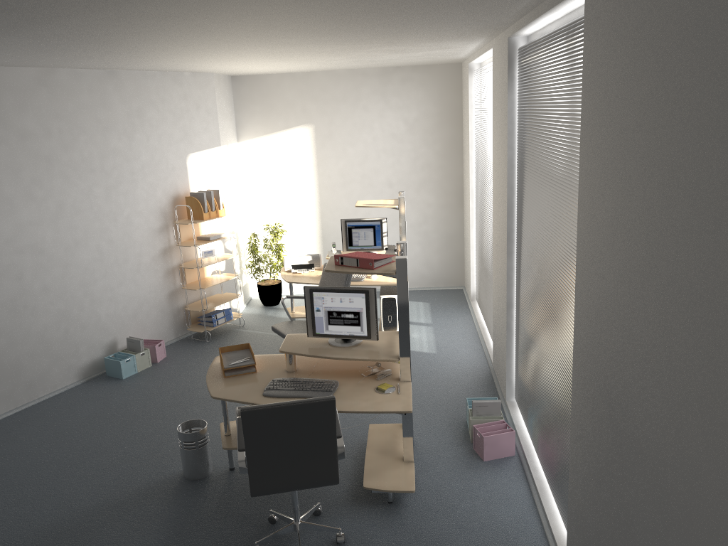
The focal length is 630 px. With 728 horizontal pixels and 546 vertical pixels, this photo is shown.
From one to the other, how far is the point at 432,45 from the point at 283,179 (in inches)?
140

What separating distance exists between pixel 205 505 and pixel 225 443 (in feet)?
1.40

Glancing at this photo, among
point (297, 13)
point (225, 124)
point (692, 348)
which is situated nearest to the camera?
point (692, 348)

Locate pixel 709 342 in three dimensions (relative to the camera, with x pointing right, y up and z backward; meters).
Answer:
(0.91, -0.18, -1.66)

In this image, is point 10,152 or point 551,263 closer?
point 551,263

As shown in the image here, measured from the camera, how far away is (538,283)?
4137 mm

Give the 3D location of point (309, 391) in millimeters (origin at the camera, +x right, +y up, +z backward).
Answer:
(-348, -758, -4040)

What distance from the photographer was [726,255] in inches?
61.2

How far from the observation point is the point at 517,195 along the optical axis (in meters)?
4.82

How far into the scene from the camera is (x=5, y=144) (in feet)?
17.8

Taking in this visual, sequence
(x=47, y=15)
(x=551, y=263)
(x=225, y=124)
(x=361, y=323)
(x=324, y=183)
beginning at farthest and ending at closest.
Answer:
(x=324, y=183)
(x=225, y=124)
(x=361, y=323)
(x=551, y=263)
(x=47, y=15)

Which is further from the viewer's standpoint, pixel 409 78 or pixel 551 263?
pixel 409 78

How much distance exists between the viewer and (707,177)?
5.37 feet

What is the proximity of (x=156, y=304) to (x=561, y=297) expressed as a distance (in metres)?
4.88

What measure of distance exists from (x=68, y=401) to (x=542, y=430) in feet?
14.0

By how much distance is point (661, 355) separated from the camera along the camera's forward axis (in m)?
1.98

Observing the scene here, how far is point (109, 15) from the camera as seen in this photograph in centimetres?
310

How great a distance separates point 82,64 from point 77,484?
3.53m

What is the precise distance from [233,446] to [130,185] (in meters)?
3.44

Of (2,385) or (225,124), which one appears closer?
(2,385)

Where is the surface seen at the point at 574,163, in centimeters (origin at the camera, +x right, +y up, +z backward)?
(106, 55, -318)

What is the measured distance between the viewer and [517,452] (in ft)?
15.1

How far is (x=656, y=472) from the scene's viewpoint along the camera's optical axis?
2.05 meters
